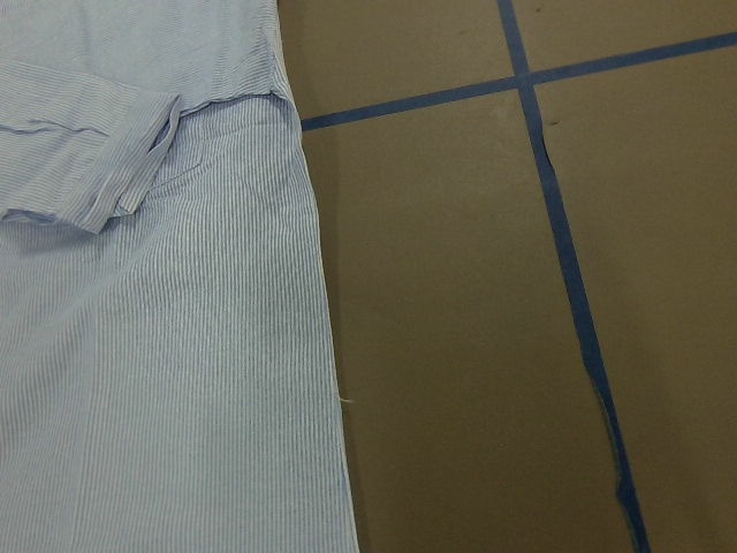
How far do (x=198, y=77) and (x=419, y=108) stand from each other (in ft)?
0.56

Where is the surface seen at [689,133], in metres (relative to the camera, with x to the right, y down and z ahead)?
(0.192, -0.085, 0.320)

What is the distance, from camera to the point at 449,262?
319 millimetres

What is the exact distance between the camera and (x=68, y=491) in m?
0.31

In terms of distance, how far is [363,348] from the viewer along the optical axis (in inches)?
12.22

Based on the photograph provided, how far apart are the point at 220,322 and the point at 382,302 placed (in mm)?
102

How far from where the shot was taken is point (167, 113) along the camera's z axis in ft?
1.26

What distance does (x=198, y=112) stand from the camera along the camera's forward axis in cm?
39.4

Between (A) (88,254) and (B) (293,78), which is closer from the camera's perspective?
(A) (88,254)

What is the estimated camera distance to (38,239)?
0.38m

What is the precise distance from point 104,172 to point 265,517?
0.25 meters

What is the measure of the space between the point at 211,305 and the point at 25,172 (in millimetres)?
194

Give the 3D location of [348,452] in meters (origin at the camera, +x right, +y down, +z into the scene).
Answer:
(-0.012, 0.097, 0.291)

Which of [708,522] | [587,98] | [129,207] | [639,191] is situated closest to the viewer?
[708,522]

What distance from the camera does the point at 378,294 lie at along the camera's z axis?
0.32 m

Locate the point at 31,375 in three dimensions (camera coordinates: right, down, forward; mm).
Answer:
(-215, 64, 337)

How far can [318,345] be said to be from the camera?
12.36 inches

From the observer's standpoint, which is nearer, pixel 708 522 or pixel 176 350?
pixel 708 522

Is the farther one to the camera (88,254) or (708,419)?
(88,254)

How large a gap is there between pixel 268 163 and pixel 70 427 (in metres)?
0.21

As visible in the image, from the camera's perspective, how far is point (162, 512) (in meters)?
0.30

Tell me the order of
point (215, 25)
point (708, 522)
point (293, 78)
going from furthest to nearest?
1. point (215, 25)
2. point (293, 78)
3. point (708, 522)

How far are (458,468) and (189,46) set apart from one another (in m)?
0.36
